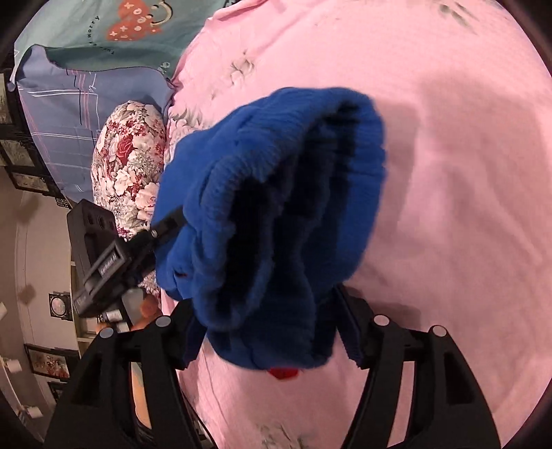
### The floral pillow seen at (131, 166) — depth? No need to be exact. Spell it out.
Forty centimetres

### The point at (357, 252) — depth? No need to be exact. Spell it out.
Ten centimetres

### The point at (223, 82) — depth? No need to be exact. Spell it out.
Twenty-five centimetres

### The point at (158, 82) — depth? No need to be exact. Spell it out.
Thirty-seven centimetres

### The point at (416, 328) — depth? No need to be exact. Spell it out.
Eight centimetres

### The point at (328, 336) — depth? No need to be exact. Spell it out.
Ten centimetres

